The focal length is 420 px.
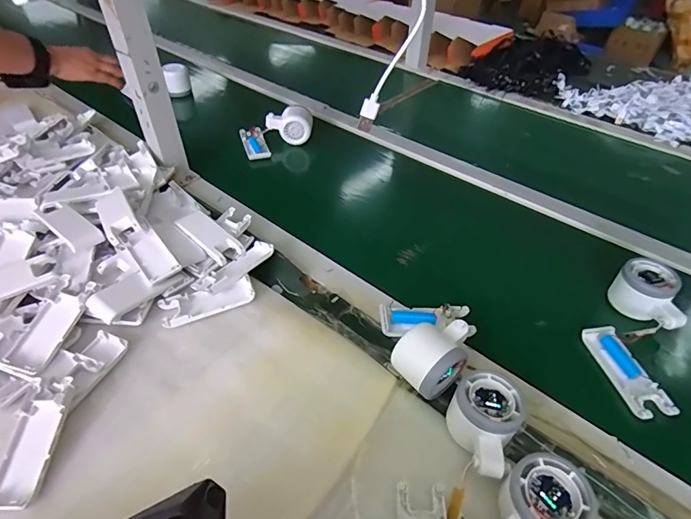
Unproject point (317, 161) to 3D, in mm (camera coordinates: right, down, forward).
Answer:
(-55, -188, 810)

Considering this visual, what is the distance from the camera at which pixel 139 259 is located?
51.2cm

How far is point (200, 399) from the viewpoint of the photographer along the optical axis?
40.2cm

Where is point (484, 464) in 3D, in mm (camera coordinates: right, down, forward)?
(113, 166, 342)

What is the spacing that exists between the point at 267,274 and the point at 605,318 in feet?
1.333

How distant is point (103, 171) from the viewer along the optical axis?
61.9cm

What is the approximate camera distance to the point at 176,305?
0.484 m

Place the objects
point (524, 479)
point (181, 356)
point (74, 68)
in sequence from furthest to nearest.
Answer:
1. point (74, 68)
2. point (181, 356)
3. point (524, 479)

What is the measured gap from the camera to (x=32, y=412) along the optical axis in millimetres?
376

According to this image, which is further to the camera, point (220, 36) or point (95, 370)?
point (220, 36)

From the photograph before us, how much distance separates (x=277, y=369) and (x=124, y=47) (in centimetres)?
46.8

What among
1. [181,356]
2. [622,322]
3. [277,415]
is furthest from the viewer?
[622,322]

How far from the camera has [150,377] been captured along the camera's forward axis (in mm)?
422

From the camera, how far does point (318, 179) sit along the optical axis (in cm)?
81.0

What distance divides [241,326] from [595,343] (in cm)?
39.3

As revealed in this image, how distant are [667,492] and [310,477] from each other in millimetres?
309

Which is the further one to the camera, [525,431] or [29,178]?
[29,178]

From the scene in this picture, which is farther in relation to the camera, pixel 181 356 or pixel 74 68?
pixel 74 68

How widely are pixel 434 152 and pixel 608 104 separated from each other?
39.9cm

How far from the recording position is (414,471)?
360 mm

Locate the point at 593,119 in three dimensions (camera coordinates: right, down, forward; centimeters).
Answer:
(51.0, -28.7, 86.8)

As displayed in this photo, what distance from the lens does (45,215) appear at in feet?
1.739

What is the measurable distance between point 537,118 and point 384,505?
85.6 cm
